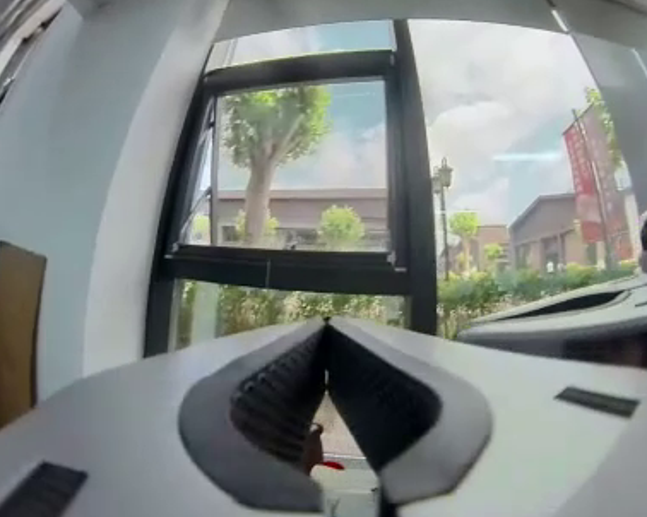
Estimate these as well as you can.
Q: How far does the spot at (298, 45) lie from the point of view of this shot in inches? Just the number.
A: 34.7
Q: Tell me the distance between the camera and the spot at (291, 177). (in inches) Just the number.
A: 35.1
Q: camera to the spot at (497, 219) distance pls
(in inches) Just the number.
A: 29.4
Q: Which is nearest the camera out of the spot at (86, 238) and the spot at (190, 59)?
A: spot at (86, 238)
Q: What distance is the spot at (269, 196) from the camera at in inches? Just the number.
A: 35.5
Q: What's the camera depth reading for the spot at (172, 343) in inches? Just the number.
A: 37.6
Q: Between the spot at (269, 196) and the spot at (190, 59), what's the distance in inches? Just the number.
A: 28.4
